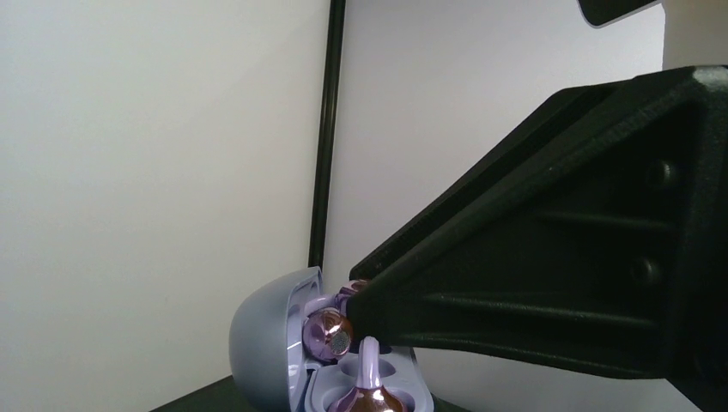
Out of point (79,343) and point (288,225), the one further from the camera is point (288,225).
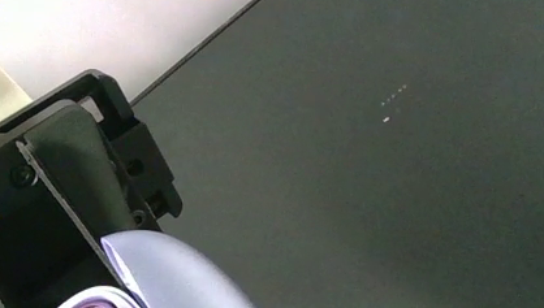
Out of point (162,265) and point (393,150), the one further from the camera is point (393,150).
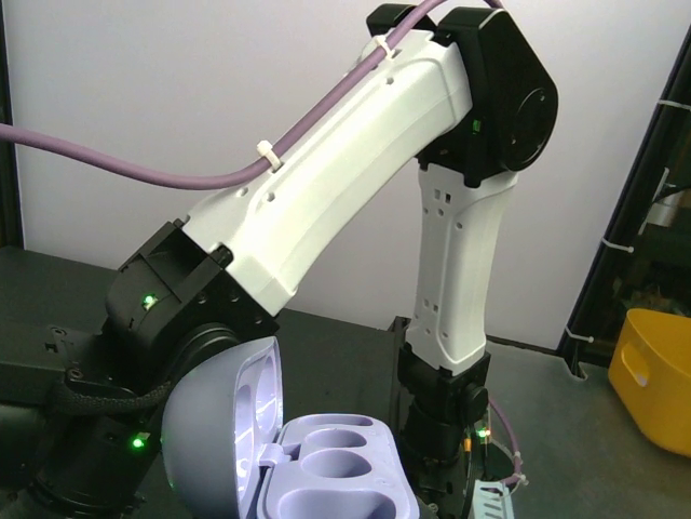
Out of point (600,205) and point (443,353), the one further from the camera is point (600,205).
